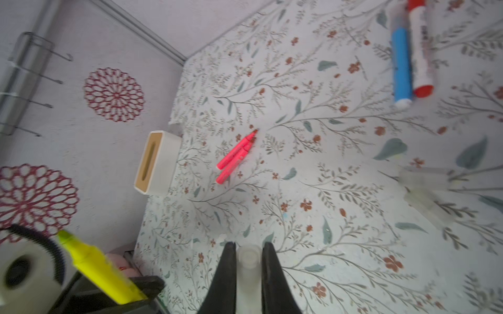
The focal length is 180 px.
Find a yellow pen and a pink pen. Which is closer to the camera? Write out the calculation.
Yellow pen: at (95, 266), depth ≈ 13.6 cm
Pink pen: at (241, 154), depth ≈ 34.9 cm
Depths: 13.6 < 34.9
Closer to the camera: yellow pen
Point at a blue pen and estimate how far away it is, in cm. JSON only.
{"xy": [399, 13], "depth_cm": 23.7}
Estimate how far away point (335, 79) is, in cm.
27.3
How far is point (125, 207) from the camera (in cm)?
62.8
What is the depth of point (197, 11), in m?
0.54
